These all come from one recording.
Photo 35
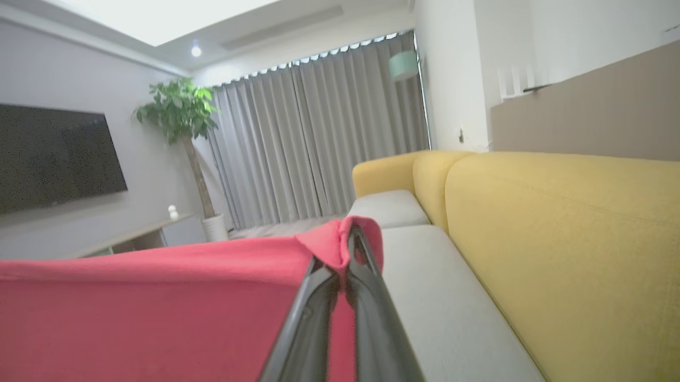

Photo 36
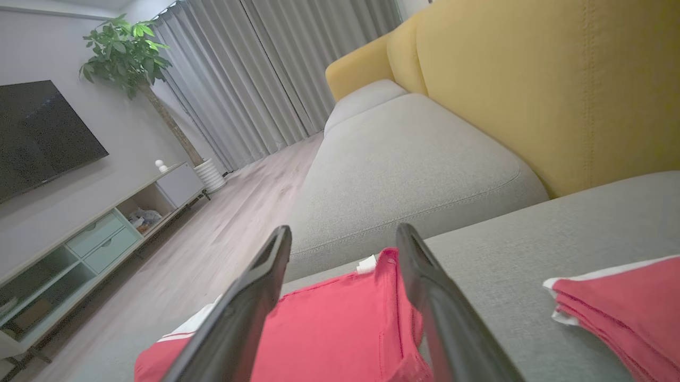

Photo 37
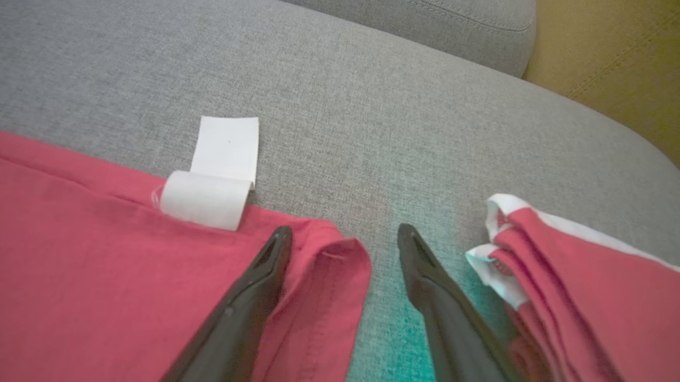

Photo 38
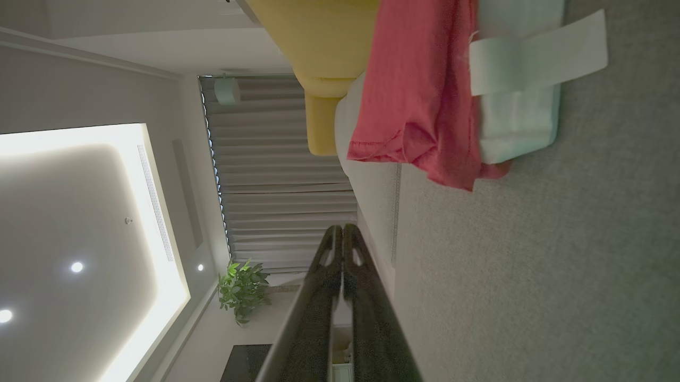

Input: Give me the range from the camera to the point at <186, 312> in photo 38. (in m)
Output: 3.26 m
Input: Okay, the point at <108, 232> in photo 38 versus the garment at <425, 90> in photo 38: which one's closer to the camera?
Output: the garment at <425, 90> in photo 38
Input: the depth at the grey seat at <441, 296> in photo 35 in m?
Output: 0.71 m
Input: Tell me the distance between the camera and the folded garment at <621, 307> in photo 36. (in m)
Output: 0.15 m
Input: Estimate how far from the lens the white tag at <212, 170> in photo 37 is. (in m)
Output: 0.11 m
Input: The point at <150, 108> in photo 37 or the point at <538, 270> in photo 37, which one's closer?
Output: the point at <538, 270> in photo 37
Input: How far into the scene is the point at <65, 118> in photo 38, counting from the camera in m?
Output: 1.80 m
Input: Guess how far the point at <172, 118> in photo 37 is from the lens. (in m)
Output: 0.11 m
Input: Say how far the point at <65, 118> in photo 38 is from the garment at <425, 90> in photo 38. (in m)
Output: 2.71 m
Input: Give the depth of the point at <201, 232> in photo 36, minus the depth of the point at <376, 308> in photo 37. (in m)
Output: 1.98 m
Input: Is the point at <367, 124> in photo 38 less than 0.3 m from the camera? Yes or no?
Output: yes
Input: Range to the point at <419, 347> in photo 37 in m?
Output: 0.10 m
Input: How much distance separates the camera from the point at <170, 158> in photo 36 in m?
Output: 3.00 m
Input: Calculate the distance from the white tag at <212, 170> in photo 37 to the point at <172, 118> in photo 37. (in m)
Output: 0.03 m
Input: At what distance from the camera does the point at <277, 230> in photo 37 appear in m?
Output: 0.10 m
